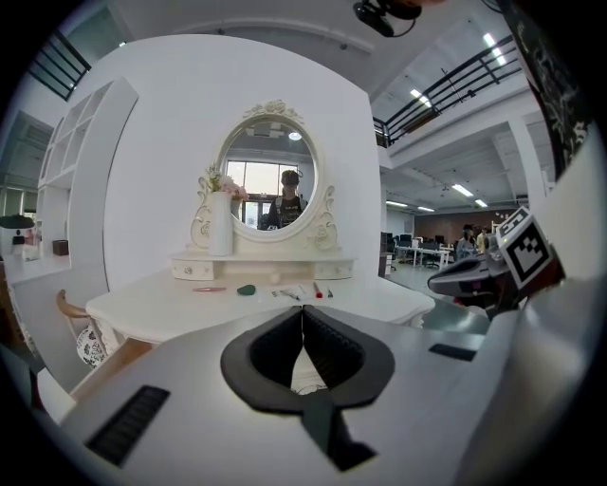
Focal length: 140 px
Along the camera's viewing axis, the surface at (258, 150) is 60.3cm out.
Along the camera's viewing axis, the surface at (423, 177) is 295.2cm out.
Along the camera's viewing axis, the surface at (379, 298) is 38.2cm out.
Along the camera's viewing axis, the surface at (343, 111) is 68.6cm out.
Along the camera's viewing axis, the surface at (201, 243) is 53.4cm out.
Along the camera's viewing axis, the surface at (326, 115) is 65.2cm out.
